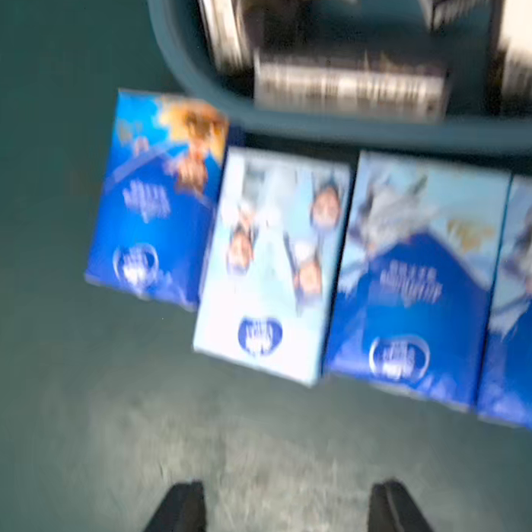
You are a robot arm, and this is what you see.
I'm trying to figure out the layout here. Is the box at (285, 195) on the left or the right of the blue packet at (418, 265) in the photo?
=> left
Would a 3 cm gap between the fingers be too small for the blue packet at (418, 265)? Return a boolean.
=> true
The box at (285, 195) narrower than 2.2 cm? Return a boolean.
=> false
